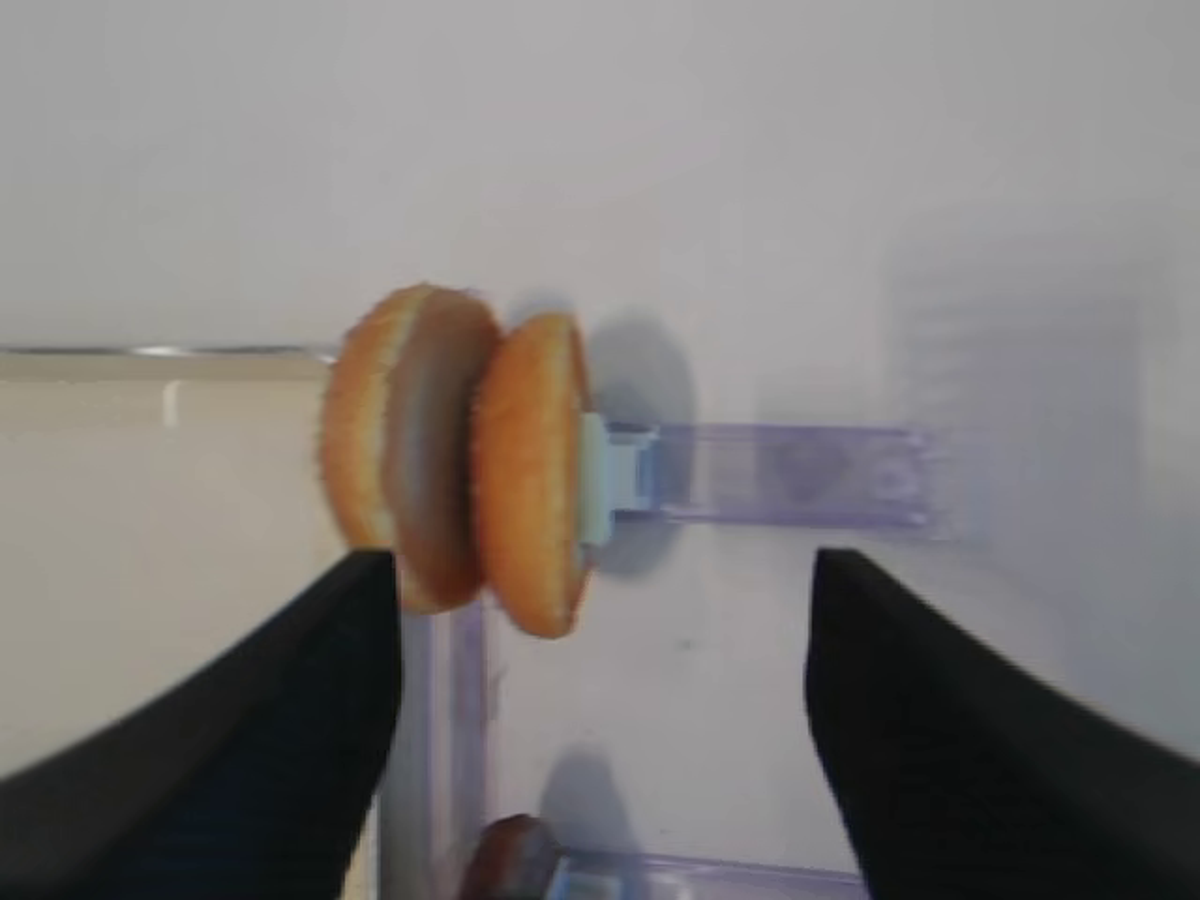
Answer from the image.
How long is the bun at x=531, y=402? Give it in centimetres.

I'd say 8.3 centimetres.

